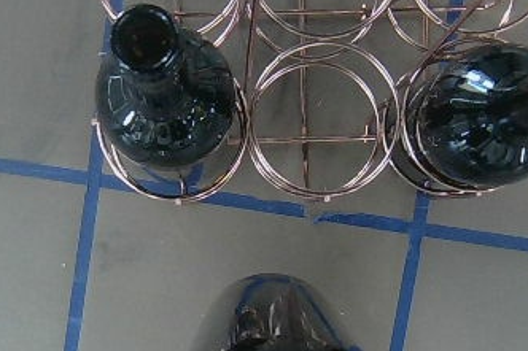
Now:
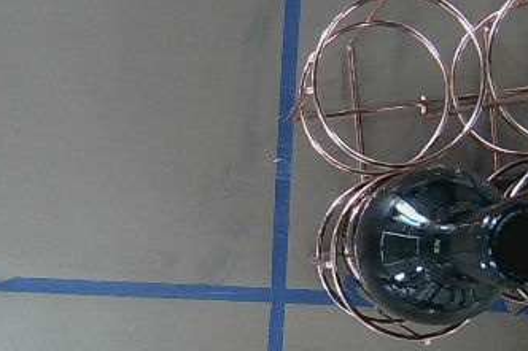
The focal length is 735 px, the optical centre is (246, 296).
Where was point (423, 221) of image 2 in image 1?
hidden
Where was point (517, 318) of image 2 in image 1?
[313, 225]
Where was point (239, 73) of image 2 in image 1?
out of view
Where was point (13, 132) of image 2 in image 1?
out of view
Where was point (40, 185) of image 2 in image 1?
out of view
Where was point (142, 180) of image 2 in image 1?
out of view
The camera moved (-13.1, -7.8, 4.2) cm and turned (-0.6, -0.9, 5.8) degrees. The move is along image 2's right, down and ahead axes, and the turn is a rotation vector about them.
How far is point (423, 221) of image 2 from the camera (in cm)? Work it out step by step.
Match in image 1: hidden, so can't triangulate
Depth by eye: about 30.1 cm
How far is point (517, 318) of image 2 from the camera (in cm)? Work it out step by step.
Match in image 1: (313, 225)
Lens distortion: small
Corrected for the turn = (313, 225) rotated by (0.6, 0.9, -5.8) degrees = (317, 210)
Disparity in x = 317 - 517 = -200 px
Pixels from centre = 317 - 246 = 71 px
Depth = (focal length * move right - pixels from centre * move ahead) / disparity = (735 * (-13.1) - 71 * 4.2) / (-200) = (-9628.5 - 298.2) / (-200) = -9926.7 / (-200) = 49.6 cm
